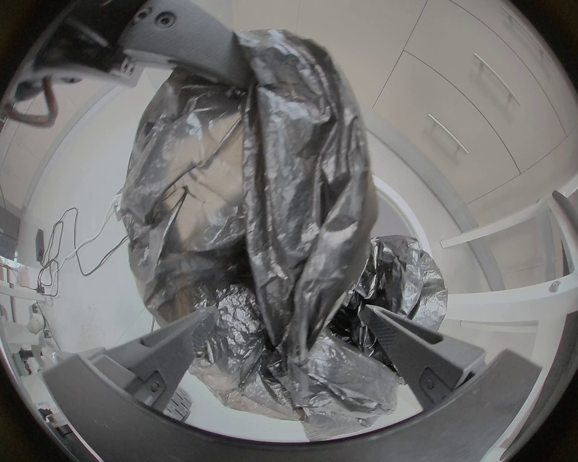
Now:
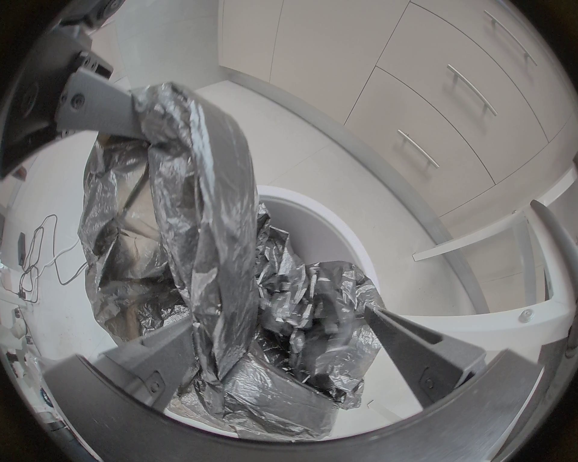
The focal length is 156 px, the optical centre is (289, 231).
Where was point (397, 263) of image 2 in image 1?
hidden
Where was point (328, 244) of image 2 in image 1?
[383, 221]
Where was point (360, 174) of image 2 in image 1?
[388, 158]
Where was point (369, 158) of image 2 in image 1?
[397, 143]
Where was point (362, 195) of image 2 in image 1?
[391, 179]
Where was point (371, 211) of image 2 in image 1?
[401, 196]
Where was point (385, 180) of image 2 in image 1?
[413, 165]
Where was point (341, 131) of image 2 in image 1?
[368, 115]
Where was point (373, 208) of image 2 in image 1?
[402, 193]
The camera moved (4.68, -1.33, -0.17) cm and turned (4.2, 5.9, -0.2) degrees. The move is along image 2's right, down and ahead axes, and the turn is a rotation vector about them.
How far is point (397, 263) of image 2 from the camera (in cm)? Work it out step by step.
Same point in image 1: hidden, so can't triangulate
Estimated depth ≈ 44.0 cm
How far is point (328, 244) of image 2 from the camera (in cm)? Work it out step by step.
Same point in image 1: (383, 221)
Lens distortion: too large to triangulate
Estimated depth ≈ 17.8 cm
